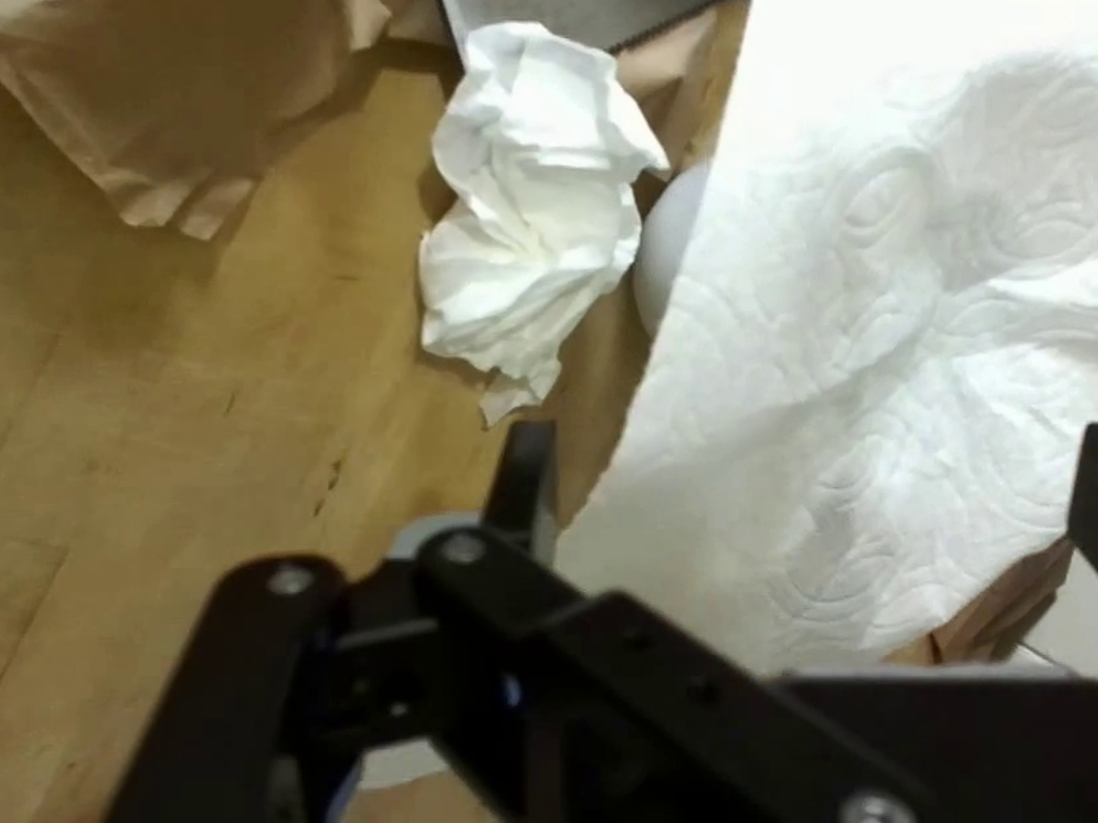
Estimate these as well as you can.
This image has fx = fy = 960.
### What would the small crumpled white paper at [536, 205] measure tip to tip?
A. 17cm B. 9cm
B

